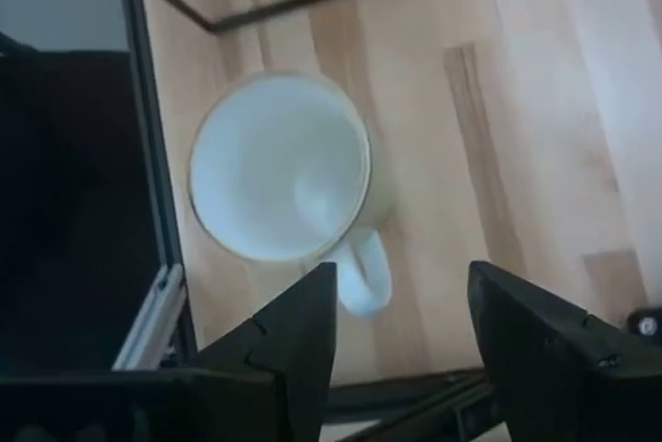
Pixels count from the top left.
The gripper's remaining advance to be level with the white mug near (289, 177) is 8.4 inches.
With respect to the fingers, the white mug near (289, 177) is located on the left.
